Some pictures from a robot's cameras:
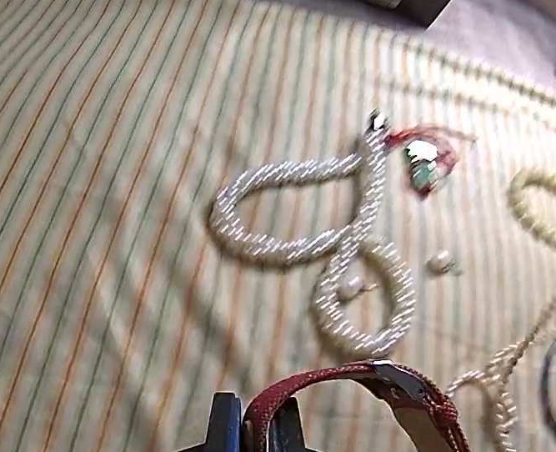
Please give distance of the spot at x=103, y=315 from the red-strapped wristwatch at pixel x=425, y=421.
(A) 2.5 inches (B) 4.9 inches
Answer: B
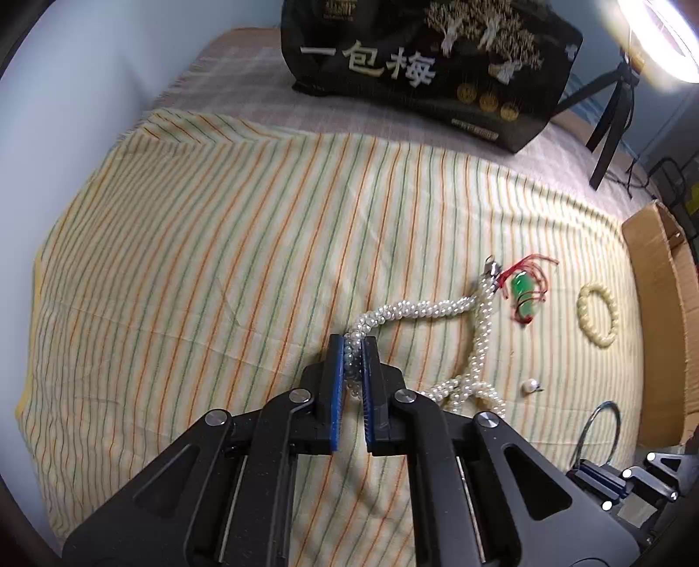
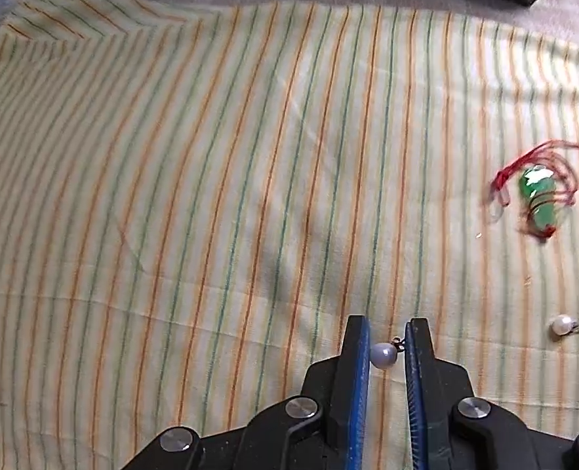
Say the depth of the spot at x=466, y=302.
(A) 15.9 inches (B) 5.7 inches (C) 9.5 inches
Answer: B
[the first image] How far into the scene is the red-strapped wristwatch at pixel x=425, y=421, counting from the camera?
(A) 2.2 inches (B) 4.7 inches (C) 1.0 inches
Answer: B
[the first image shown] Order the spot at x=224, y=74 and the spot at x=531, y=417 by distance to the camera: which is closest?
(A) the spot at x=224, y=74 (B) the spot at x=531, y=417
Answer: B
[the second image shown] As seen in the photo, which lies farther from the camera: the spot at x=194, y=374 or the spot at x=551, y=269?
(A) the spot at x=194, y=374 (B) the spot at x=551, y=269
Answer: B
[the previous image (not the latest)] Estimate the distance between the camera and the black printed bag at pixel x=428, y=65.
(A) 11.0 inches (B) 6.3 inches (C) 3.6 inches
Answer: B
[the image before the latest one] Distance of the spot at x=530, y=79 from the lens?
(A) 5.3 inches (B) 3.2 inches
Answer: A
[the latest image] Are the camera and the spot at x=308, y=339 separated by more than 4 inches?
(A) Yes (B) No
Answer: A
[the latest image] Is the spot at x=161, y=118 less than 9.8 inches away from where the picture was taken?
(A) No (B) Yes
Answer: B
